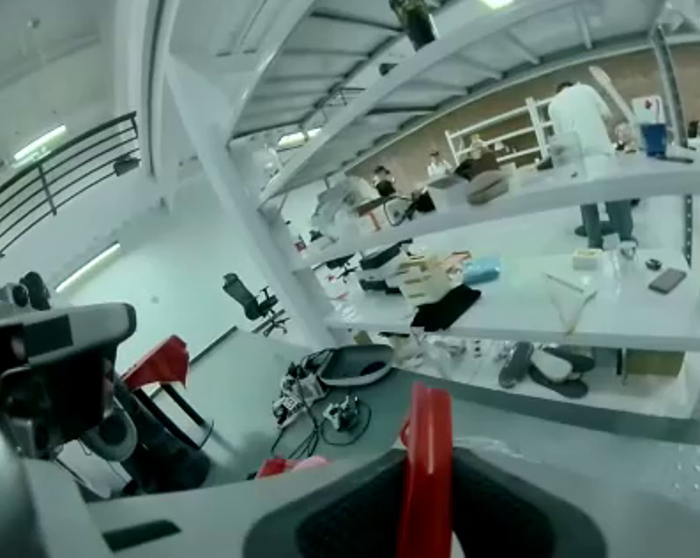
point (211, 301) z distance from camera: 5033 mm
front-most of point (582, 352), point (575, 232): point (582, 352)
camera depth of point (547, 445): 454 mm
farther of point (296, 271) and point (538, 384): point (296, 271)
